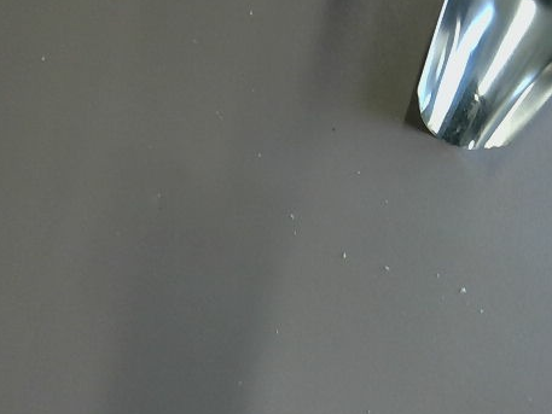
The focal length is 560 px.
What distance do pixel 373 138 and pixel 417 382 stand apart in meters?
0.158

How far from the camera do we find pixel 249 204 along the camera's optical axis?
0.359m

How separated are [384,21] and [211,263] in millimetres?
192

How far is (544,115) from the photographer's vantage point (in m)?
0.350

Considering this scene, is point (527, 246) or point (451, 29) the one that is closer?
point (451, 29)

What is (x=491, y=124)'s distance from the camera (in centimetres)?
34.5

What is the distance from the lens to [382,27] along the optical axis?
1.154 feet

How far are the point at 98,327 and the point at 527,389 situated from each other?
276mm

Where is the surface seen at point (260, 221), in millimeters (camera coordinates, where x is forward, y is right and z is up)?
(359, -10, -9)

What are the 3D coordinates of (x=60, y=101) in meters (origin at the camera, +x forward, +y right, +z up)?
(0.361, -0.138, 0.068)

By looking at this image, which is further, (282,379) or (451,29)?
(282,379)

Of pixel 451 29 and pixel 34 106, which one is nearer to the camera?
pixel 451 29

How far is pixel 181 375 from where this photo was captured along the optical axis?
363mm

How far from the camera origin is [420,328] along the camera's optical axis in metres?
0.356

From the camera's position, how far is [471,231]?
1.160 feet

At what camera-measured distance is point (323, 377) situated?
360mm

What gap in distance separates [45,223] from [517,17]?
0.321 meters

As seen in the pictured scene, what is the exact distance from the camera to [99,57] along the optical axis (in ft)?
1.180

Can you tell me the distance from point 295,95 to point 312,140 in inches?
1.21

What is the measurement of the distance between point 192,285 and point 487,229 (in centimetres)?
19.2

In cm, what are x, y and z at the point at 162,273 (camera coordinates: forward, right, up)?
(36.2, -7.2, -4.2)
